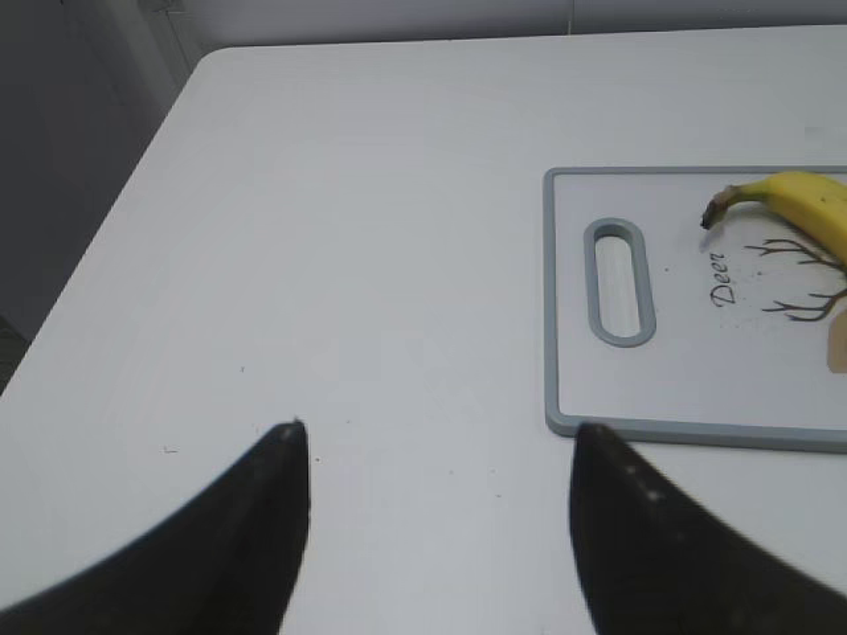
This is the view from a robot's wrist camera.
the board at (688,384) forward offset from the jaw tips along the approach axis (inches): 9.2
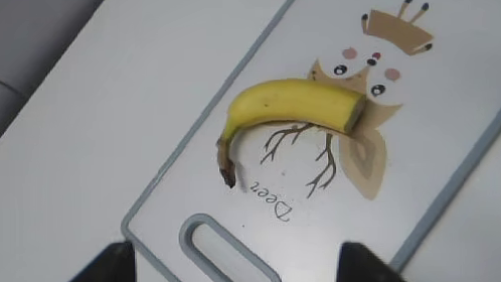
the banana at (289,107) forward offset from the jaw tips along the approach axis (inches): 11.6
